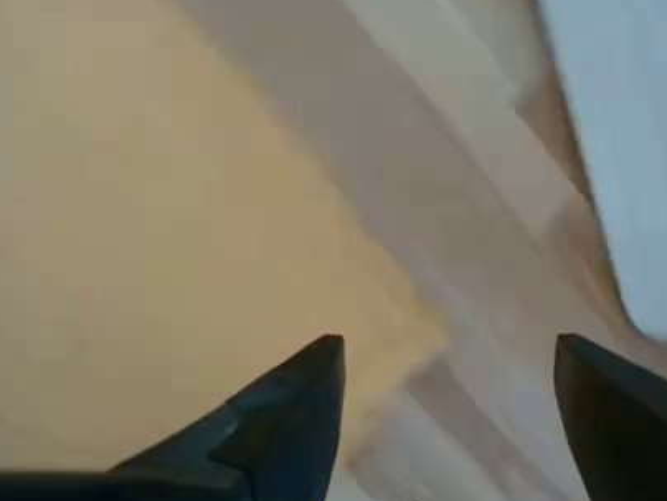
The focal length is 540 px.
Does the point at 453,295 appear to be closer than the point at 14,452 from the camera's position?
No

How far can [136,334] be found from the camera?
17.8 centimetres

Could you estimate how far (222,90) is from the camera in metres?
0.202

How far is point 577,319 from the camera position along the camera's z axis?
0.233m

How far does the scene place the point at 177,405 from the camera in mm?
178

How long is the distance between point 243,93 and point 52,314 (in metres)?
0.098

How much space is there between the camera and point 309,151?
8.20 inches

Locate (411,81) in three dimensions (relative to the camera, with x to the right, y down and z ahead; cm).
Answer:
(3.4, -7.2, 22.9)

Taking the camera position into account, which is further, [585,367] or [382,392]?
[382,392]

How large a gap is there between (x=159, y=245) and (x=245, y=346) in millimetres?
44

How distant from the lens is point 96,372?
173 mm

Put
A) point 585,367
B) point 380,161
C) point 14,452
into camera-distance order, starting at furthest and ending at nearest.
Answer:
1. point 380,161
2. point 14,452
3. point 585,367

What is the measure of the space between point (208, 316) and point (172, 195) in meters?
0.042

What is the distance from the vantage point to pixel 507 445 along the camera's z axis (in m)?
0.214

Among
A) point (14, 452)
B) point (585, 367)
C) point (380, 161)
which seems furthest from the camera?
point (380, 161)

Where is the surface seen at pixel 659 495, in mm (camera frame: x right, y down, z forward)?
(44, 33, 66)

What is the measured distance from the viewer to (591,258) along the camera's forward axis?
0.796ft

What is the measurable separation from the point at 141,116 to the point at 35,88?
3.0 centimetres

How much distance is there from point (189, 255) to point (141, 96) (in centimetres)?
5.6

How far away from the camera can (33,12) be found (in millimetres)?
187

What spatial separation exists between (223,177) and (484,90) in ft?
0.415

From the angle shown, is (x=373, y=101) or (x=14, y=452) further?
(x=373, y=101)

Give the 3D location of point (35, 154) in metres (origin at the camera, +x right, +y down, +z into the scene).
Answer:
(-0.090, -0.029, 0.179)
